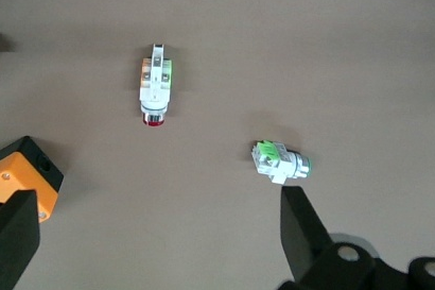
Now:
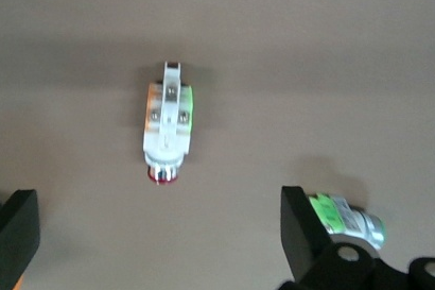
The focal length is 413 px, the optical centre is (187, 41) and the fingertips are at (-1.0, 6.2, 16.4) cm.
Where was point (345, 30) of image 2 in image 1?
[272, 21]
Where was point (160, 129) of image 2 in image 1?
[150, 85]
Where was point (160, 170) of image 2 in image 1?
[151, 115]
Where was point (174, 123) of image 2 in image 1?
[159, 80]
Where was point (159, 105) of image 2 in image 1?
[149, 69]
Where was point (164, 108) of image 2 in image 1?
[153, 71]
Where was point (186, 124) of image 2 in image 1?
[167, 82]
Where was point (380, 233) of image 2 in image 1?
[306, 166]
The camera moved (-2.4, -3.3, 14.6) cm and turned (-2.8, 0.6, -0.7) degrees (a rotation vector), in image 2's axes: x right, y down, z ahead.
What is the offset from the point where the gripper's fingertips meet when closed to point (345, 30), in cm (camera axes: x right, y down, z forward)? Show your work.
In image 1: (272, 21)
Lens distortion: small
Corrected for the turn = (272, 21) rotated by (2.8, -0.6, 0.7) degrees = (268, 2)
Shift in x = 268 - 345 = -77 px
Pixels from centre = 268 - 187 = 81 px
Depth = (focal length * move right - pixels from centre * move ahead) / shift = (413 * (-2.4) - 81 * 14.6) / (-77) = (-991.2 - 1182.6) / (-77) = -2173.8 / (-77) = 28.2 cm
Right of the camera = (x - centre x) * depth / focal length = (345 - 187) * 28.2 / 413 = 10.8 cm
Down from the camera = (y - centre y) * depth / focal length = (30 - 41) * 28.2 / 413 = -0.8 cm
Offset = (right, down, depth) - fingertips = (10.8, -0.8, 28.2) - (-1.0, 6.2, 16.4) = (11.8, -7.0, 11.8) cm
Between the fingers? no
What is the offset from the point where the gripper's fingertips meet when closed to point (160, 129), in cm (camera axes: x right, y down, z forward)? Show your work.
In image 1: (150, 85)
Lens distortion: small
Corrected for the turn = (150, 85) rotated by (2.8, -0.6, 0.7) degrees = (145, 64)
Shift in y = 64 - 129 = -65 px
Pixels from centre = 64 - 41 = 23 px
Depth = (focal length * move down - pixels from centre * move ahead) / shift = (413 * (-3.3) - 23 * 14.6) / (-65) = (-1362.9 - 335.8) / (-65) = -1698.7 / (-65) = 26.1 cm
Right of the camera = (x - centre x) * depth / focal length = (160 - 187) * 26.1 / 413 = -1.7 cm
Down from the camera = (y - centre y) * depth / focal length = (129 - 41) * 26.1 / 413 = 5.6 cm
Offset = (right, down, depth) - fingertips = (-1.7, 5.6, 26.1) - (-1.0, 6.2, 16.4) = (-0.7, -0.6, 9.7) cm
Between the fingers? no
